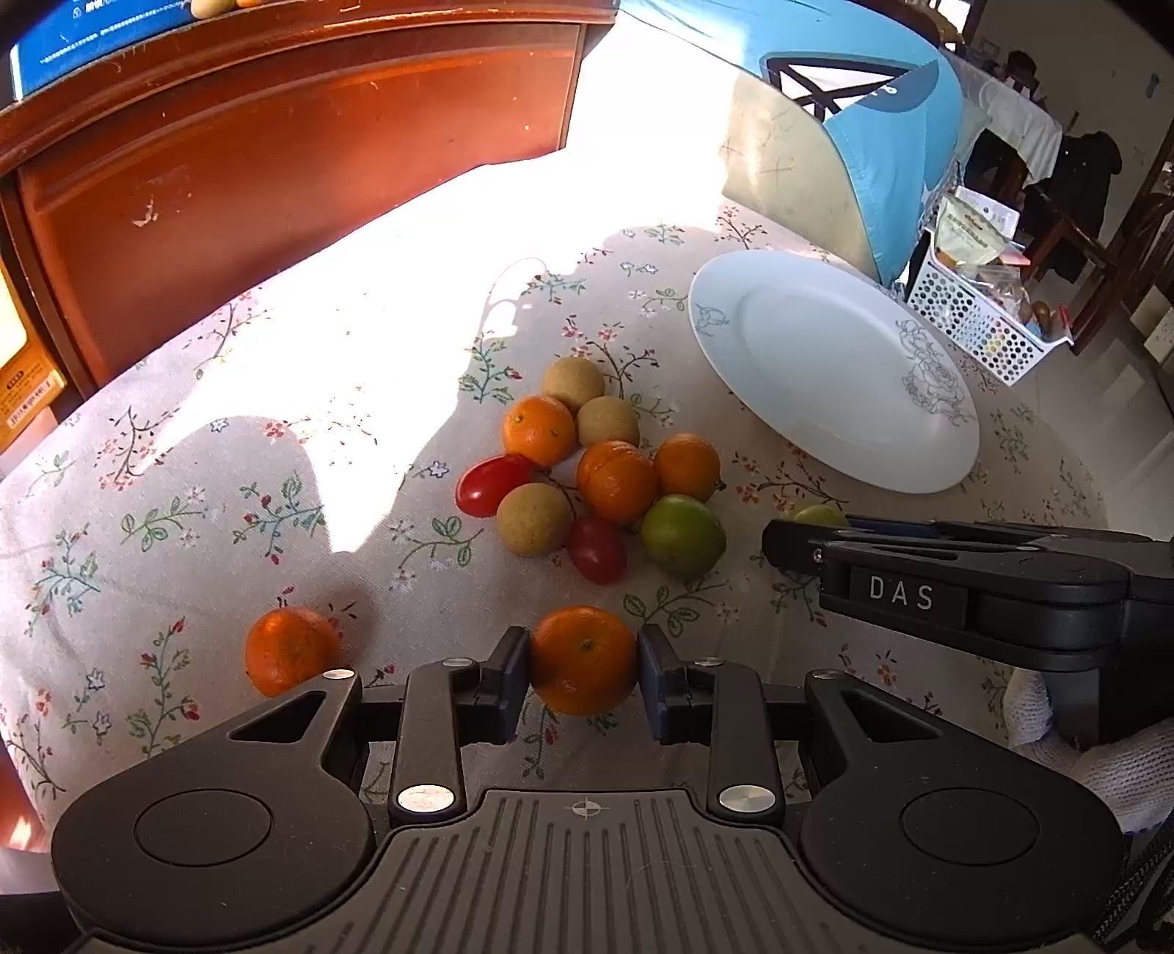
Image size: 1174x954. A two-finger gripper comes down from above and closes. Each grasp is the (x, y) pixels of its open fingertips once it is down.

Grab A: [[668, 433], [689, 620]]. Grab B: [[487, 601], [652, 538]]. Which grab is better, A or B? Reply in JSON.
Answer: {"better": "A", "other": "finger_hits_object"}

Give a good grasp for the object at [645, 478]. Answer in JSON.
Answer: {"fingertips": [[634, 437], [680, 614]]}

